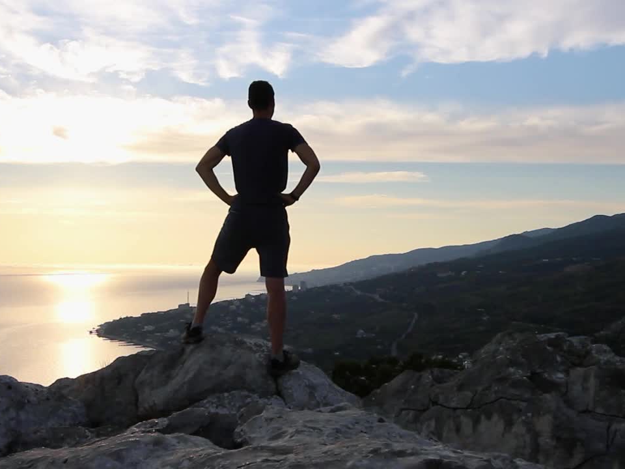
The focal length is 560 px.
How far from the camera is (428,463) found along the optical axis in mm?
2712

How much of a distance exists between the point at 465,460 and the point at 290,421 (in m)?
1.95

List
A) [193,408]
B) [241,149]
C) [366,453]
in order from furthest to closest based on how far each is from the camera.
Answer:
[241,149]
[193,408]
[366,453]

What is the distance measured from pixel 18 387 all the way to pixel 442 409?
6.14 m

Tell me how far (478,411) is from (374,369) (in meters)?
31.7

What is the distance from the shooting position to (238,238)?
7801 millimetres

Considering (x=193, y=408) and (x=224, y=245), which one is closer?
(x=193, y=408)

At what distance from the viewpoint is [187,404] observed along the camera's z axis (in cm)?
779

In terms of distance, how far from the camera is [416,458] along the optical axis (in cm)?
278

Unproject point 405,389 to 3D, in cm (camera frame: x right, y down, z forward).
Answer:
(167, 275, 994)

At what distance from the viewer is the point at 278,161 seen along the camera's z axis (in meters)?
7.61

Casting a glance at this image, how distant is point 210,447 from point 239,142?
15.4 feet

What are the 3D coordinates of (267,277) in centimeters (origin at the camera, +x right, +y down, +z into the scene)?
(-61, 59, 768)

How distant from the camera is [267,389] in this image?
26.7ft

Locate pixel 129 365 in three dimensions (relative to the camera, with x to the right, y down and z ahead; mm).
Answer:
(-2875, 2064, 8875)

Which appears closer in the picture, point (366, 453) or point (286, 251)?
point (366, 453)

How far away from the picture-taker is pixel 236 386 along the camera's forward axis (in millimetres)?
7951

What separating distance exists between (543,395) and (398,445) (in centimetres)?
593

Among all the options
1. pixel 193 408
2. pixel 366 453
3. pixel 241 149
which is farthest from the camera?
pixel 241 149

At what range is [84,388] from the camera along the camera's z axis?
8465 millimetres

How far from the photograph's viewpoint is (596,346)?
9757mm

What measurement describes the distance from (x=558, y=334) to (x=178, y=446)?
8006mm

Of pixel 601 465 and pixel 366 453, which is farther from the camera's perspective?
pixel 601 465
